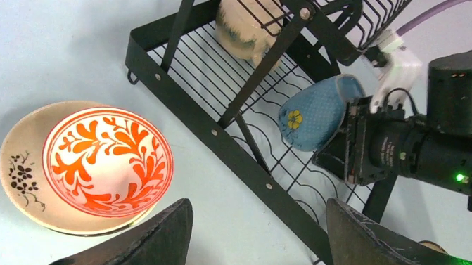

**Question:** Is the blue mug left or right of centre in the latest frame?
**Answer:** Right.

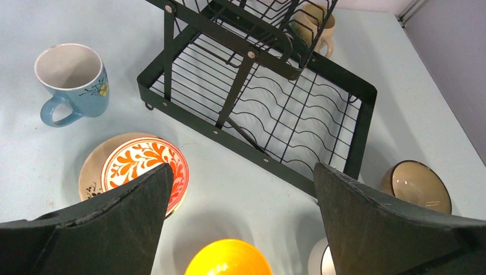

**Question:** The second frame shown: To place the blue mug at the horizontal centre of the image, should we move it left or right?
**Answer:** Right.

